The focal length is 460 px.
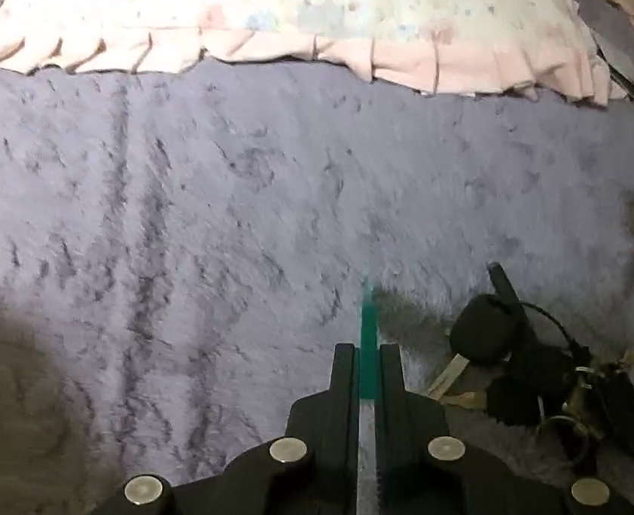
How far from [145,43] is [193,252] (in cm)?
22.5

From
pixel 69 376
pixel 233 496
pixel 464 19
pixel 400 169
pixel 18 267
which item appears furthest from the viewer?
pixel 464 19

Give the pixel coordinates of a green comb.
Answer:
(368, 335)

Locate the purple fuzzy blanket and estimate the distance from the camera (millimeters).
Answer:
(146,267), 242 millimeters

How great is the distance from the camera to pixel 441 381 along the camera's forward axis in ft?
0.694

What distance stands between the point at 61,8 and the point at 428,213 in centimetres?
37.4

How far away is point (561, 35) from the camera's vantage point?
1.067 ft

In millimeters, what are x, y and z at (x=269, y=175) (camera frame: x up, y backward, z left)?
(50, -284, 30)

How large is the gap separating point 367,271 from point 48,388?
18.1cm

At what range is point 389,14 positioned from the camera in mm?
339

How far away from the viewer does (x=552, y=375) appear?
19.9 centimetres

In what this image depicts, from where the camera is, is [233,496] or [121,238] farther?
[121,238]

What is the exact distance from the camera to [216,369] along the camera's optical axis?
0.213m

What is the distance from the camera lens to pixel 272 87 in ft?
1.108

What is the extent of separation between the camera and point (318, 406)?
0.299ft

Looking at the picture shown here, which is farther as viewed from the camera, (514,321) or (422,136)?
(422,136)

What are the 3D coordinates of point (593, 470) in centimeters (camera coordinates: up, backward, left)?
(-10.8, -18.1, -13.3)

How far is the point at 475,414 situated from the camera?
204 mm

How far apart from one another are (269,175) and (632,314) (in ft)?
0.794
